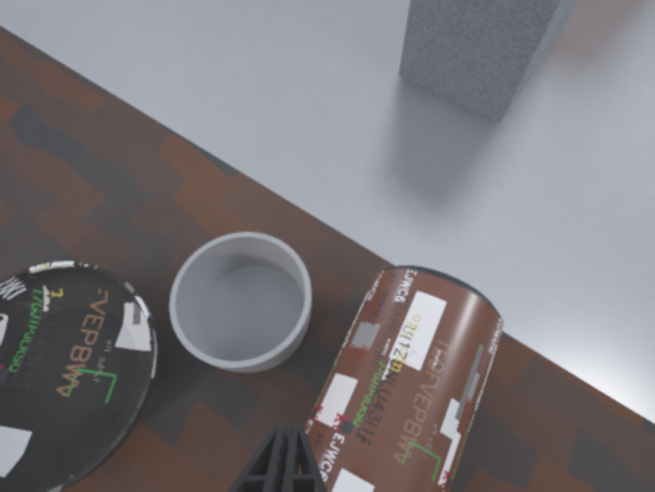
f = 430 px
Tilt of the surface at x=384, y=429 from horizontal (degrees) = 5
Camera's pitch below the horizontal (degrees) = 65
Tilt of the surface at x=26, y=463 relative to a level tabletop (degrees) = 30
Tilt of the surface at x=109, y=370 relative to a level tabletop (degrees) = 0
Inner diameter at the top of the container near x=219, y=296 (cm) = 6
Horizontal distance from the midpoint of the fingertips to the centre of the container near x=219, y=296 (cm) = 8
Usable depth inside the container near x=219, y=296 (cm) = 3
